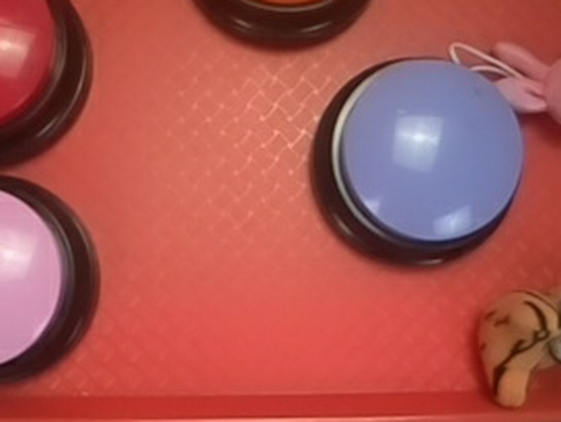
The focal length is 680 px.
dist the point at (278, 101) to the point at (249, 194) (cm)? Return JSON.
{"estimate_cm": 4}
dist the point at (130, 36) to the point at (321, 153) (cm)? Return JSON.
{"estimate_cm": 10}
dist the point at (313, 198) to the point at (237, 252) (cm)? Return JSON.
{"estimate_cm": 4}
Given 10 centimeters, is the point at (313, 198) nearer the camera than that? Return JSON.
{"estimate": false}
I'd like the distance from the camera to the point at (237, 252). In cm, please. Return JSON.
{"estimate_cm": 29}
